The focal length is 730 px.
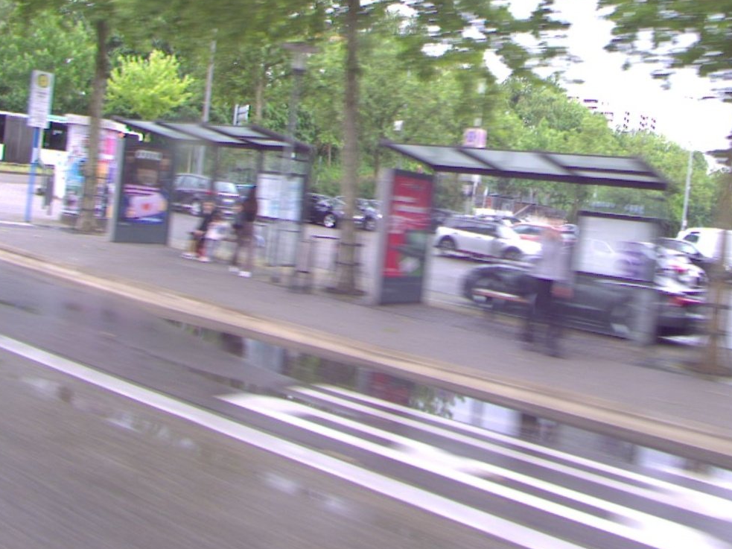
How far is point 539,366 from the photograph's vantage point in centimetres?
868

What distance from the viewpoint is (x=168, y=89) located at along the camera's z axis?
4544 centimetres

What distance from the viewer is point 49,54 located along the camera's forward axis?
39.7 meters

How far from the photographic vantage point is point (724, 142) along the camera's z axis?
10.6 m

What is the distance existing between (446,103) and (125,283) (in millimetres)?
33376

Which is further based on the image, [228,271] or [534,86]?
[228,271]

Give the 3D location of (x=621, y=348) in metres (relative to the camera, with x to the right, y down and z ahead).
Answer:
(4.14, 1.16, 11.49)

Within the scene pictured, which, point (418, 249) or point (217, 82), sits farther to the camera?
point (217, 82)

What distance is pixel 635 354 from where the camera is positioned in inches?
414

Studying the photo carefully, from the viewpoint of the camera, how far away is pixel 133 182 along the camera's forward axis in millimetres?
17859

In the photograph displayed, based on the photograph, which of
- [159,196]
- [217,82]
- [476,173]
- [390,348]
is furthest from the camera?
[217,82]

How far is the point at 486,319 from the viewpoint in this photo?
1305 centimetres

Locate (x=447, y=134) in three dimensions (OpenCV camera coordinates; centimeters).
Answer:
(493, -811, 4377)

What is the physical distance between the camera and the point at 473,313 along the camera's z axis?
1362cm

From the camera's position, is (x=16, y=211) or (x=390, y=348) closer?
(x=390, y=348)

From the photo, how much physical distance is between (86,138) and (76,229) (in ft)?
8.01

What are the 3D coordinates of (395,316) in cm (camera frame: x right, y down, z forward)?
(51, 64, 1199)

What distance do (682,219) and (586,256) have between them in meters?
62.2

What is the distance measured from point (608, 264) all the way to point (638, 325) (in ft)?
4.16

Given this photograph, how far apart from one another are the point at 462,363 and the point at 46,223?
1587 cm

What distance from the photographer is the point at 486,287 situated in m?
14.4

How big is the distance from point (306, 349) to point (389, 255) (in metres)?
3.93

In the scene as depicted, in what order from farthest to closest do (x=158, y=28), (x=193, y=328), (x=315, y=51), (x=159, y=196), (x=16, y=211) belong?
(x=16, y=211) → (x=158, y=28) → (x=159, y=196) → (x=315, y=51) → (x=193, y=328)
